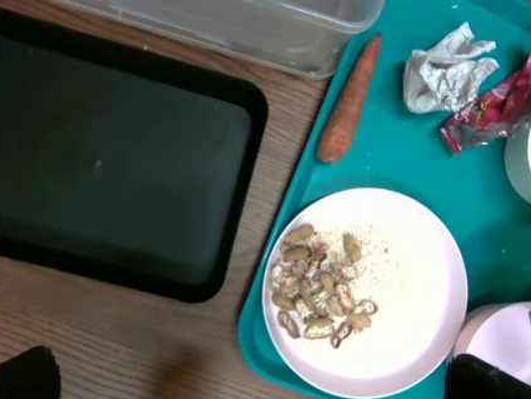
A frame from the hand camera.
Operator: Distance and direction, both horizontal and vertical, from the gripper's aim to the red crinkled snack wrapper?
Robot: 0.227 metres to the right, then 0.004 metres up
Operator: Please say if the plate near <386, 357> is on the left or right of the tool.
Robot: Right
Operator: left or right of the jaws: the black tray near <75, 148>
Robot: Left
Operator: In this picture, how far from the camera is the red crinkled snack wrapper?
Robot: 0.370 metres
